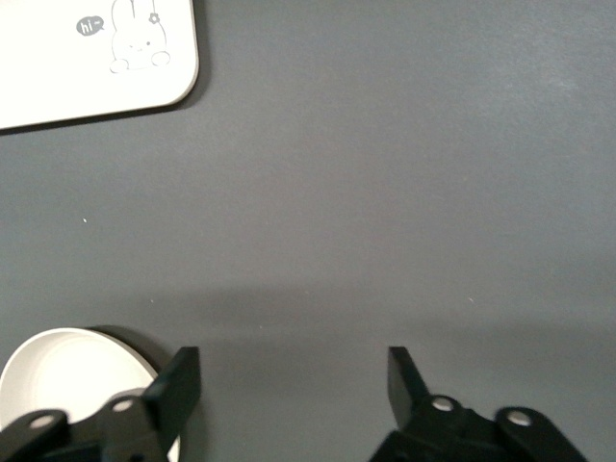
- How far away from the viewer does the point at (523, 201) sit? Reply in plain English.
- 10.9 inches from the camera.
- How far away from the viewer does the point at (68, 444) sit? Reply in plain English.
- 3.9 inches from the camera.
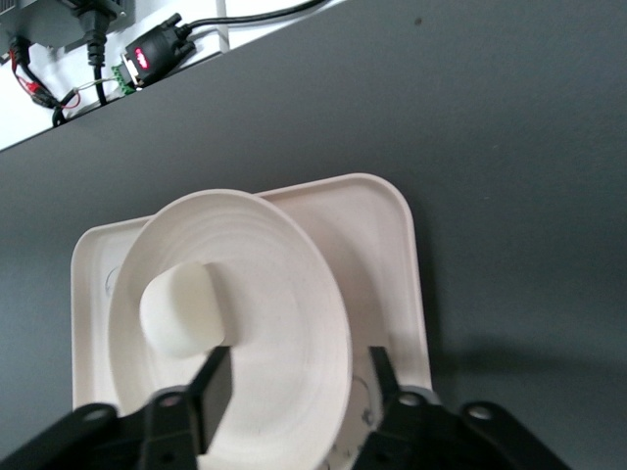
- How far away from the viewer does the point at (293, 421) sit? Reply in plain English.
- 9.7 inches from the camera.
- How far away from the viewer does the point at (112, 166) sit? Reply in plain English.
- 13.3 inches from the camera.
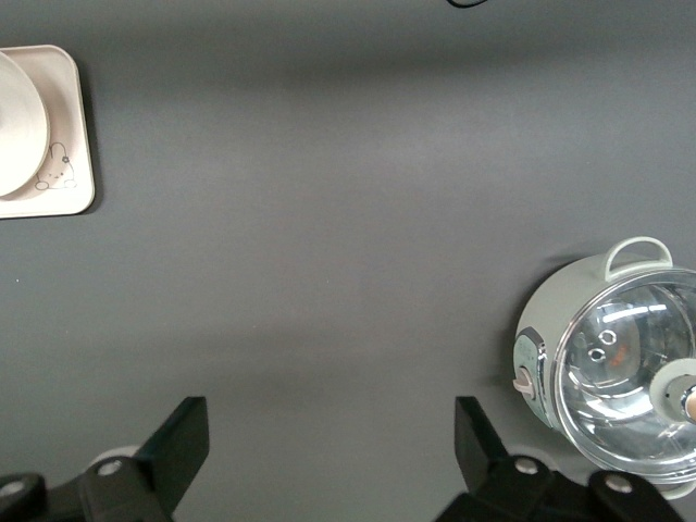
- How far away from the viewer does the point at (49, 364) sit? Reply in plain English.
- 24.6 inches from the camera.
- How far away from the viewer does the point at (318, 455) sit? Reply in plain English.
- 24.8 inches from the camera.
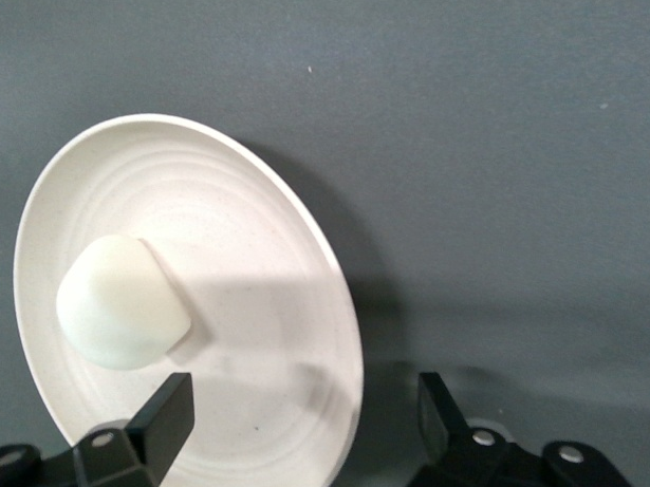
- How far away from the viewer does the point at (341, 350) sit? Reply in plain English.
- 6.8 inches from the camera.
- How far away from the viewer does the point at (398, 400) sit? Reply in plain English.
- 7.2 inches from the camera.
